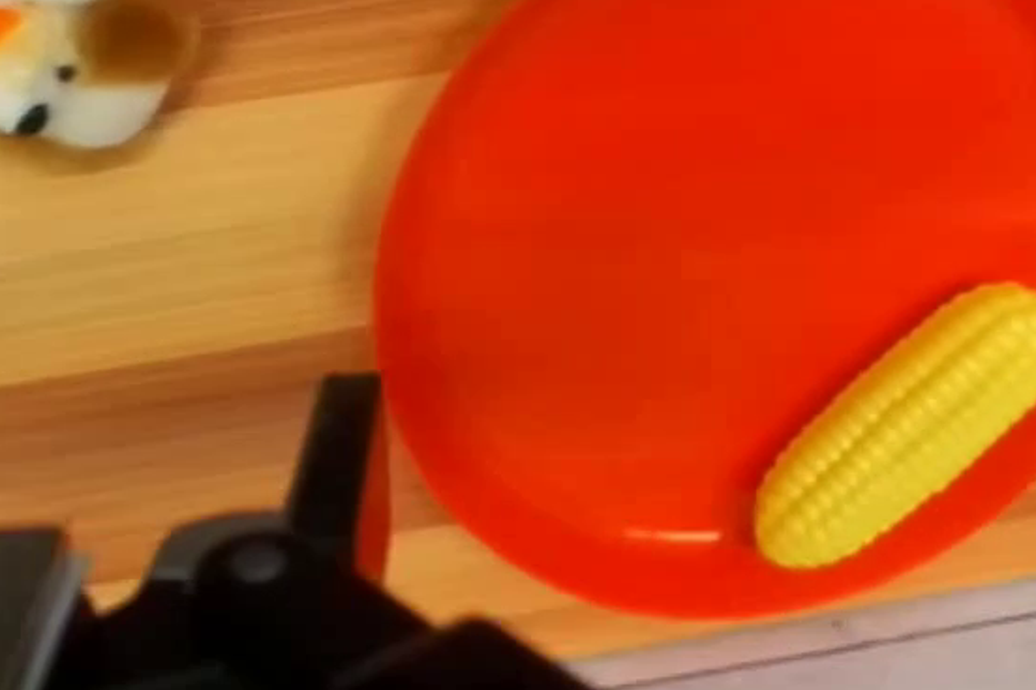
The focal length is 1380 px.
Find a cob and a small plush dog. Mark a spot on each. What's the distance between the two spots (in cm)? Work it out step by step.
Cob: at (909, 426), depth ≈ 34.0 cm
Small plush dog: at (15, 32), depth ≈ 26.5 cm
Offset across the image ≈ 21.1 cm
Depth offset = 34.0 - 26.5 = 7.5 cm
Total distance = sqrt(offset across the image^2 + depth offset^2) = sqrt(21.1^2 + 7.5^2) = 22.4 cm
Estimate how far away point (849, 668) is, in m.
0.38
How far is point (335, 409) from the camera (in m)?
0.14
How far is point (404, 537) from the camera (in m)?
0.36
